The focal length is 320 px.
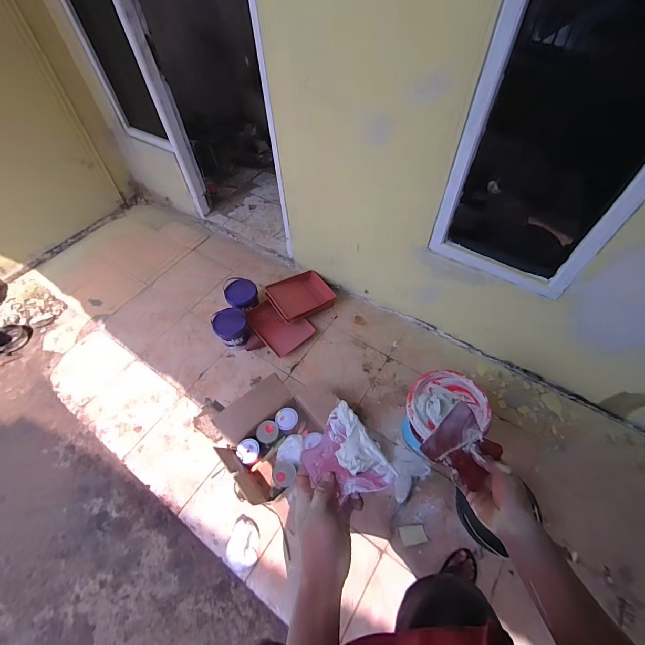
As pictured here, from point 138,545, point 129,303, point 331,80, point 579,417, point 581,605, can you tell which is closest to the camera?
point 581,605

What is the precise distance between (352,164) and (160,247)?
5.113 ft

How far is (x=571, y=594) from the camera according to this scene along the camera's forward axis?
414mm

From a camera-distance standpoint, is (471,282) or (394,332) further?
(394,332)

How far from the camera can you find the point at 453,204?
48.94 inches

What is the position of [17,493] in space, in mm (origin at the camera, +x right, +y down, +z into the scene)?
(-1448, 812, 1536)

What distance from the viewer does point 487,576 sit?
123.5cm

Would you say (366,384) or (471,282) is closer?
(471,282)

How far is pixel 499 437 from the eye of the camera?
1484mm

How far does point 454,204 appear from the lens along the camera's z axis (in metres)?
1.243

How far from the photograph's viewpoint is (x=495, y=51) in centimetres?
87.7

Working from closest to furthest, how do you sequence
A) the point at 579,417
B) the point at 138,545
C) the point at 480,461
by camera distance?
1. the point at 480,461
2. the point at 138,545
3. the point at 579,417

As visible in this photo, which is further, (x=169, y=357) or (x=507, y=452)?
(x=169, y=357)

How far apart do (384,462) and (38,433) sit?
6.605 feet

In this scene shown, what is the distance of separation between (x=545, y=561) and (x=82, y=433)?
195.6cm

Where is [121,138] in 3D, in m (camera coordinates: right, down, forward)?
(-1.373, -1.251, 2.205)

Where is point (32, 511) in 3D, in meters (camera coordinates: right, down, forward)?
(-1.341, 0.873, 1.495)

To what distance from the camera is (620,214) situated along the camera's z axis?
38.54 inches

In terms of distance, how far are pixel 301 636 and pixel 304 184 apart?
1656mm

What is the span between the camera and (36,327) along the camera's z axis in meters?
2.057

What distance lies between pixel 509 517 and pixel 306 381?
1.319m

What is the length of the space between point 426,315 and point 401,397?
1.632 ft

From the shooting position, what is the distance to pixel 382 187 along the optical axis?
145.0cm
